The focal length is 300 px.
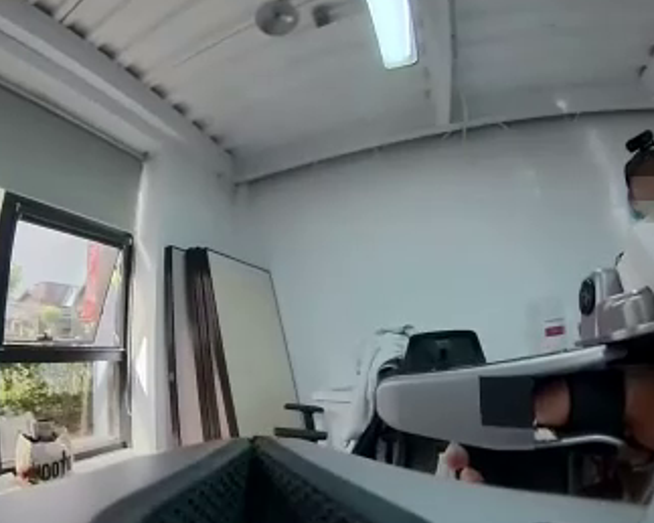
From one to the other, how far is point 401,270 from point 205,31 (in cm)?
229.2

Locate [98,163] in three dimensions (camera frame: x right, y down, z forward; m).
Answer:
(-1.579, -0.751, 1.753)

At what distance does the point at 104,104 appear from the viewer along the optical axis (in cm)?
161.5

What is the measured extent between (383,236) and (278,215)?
1.047 metres

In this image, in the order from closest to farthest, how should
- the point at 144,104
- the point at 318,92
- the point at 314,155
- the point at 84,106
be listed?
the point at 84,106 → the point at 144,104 → the point at 318,92 → the point at 314,155

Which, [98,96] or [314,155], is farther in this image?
[314,155]

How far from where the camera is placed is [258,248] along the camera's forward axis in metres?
3.019

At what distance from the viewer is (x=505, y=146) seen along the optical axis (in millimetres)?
2590

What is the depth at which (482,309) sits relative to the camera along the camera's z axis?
241.4 cm

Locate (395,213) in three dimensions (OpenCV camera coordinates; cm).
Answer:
(60.7, -41.8, 274.5)

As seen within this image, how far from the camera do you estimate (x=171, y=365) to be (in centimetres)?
177.7

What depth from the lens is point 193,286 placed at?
2009mm

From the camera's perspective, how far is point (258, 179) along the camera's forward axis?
3.202 meters

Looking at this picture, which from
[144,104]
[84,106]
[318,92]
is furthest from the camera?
[318,92]

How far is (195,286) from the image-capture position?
200.0 cm

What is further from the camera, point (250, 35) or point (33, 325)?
point (250, 35)

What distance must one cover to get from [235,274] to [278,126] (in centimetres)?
144.0

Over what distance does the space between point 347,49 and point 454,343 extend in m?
1.991

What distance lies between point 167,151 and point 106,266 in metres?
1.070

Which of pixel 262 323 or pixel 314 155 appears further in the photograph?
pixel 314 155

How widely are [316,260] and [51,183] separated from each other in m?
2.197

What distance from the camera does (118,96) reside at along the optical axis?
1.688m

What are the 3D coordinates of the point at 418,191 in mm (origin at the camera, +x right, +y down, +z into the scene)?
(807, -613, 2732)
